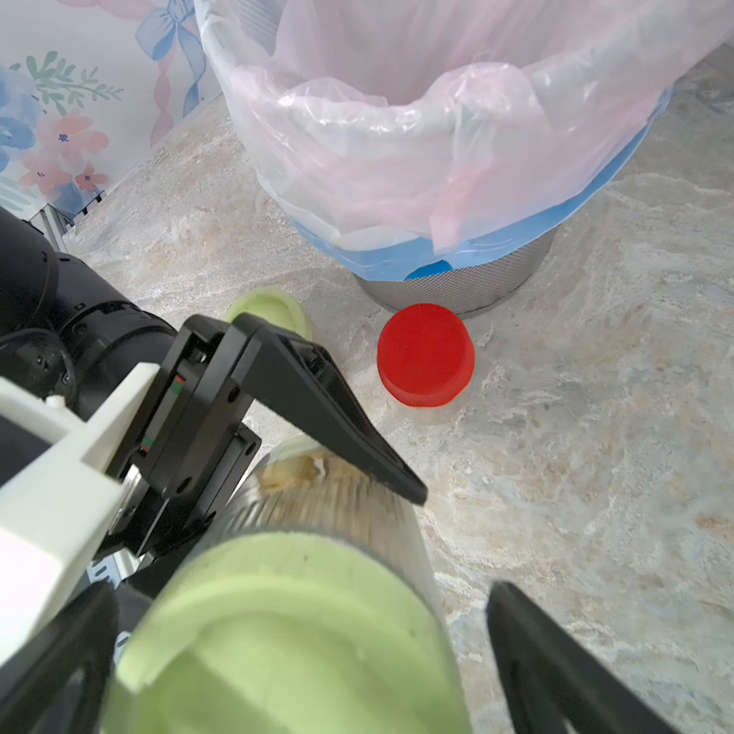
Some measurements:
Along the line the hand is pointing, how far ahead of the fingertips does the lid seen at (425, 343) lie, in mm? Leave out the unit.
215
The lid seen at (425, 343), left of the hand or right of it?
right
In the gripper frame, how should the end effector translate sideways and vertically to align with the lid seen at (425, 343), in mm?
right by 83, down by 31
